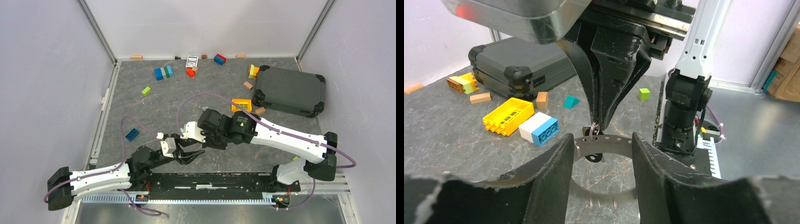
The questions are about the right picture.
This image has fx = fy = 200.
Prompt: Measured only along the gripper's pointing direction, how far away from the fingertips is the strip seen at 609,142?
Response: 2.2 centimetres

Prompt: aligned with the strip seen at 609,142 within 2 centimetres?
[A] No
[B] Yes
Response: A

